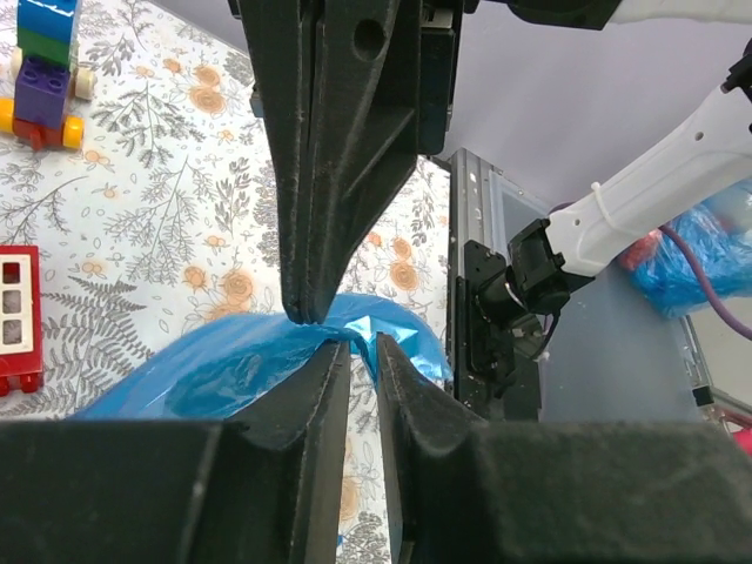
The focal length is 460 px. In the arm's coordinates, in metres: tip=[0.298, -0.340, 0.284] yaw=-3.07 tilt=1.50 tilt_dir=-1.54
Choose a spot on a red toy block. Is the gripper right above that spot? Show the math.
Red toy block: pixel (21, 364)
Spot straight below the gripper: (194, 487)
Offset right in the image ≈ -0.128 m
Offset up in the image ≈ 0.053 m
Image right, in the arm's axes = (cos(yaw), sin(yaw)) = (cos(-3.07), sin(-3.07)) = (-0.997, -0.072)
Image up, in the arm's axes = (-sin(yaw), cos(yaw)) = (0.072, -0.997)
Move = offset right × image right + offset up × image up = -0.128 × (-0.997, -0.072) + 0.053 × (0.072, -0.997) = (0.131, -0.044) m
Target = tip + move = (0.298, -0.340) + (0.131, -0.044) = (0.429, -0.384) m
Length of the move = √(0.131² + (-0.044)²) = 0.138 m
Lined up (within 0.02 m)? 0.138 ≥ 0.02, so no
